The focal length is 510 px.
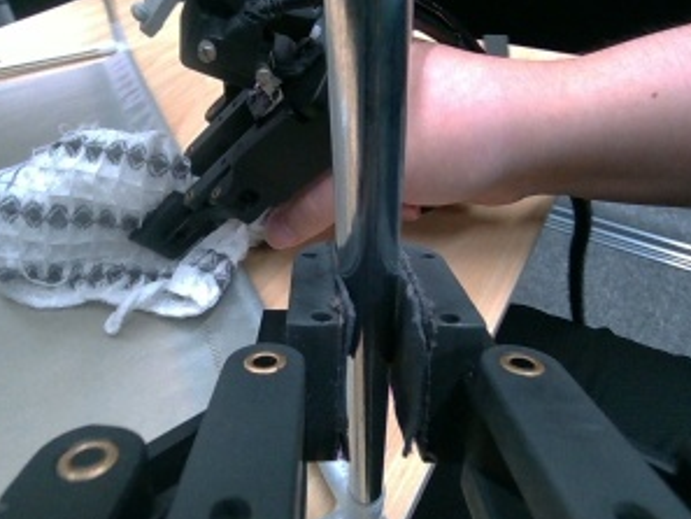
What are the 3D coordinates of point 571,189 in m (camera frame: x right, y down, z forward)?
(0.100, -0.031, 0.230)

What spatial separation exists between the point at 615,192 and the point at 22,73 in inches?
19.02

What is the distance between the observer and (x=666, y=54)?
21.3 cm

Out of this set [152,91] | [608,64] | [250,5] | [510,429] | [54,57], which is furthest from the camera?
[54,57]

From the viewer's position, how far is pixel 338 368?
8.0 cm

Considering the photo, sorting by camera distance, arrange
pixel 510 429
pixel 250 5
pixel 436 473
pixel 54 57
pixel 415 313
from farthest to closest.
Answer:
pixel 54 57, pixel 436 473, pixel 250 5, pixel 415 313, pixel 510 429

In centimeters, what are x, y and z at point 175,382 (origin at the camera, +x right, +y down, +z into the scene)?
(-7.0, 5.1, 20.4)

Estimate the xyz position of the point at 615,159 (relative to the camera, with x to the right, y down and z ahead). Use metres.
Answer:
(0.113, -0.042, 0.218)

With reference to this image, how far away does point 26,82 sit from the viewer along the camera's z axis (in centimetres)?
42.4

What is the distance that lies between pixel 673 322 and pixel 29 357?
3.869ft

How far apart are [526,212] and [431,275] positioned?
0.682 ft

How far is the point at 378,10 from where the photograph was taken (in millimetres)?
66

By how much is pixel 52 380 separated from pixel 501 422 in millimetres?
202

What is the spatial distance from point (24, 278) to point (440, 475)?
0.668 ft

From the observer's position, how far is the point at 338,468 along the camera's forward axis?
17.3 cm

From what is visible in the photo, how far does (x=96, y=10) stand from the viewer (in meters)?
0.563

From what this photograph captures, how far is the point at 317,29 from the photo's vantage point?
0.588 ft

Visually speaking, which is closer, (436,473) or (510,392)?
(510,392)

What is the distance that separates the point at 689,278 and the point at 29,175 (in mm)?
1304

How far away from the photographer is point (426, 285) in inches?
3.55

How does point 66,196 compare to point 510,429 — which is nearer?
point 510,429

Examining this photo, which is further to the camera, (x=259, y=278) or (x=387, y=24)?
(x=259, y=278)

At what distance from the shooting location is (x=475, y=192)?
8.71 inches
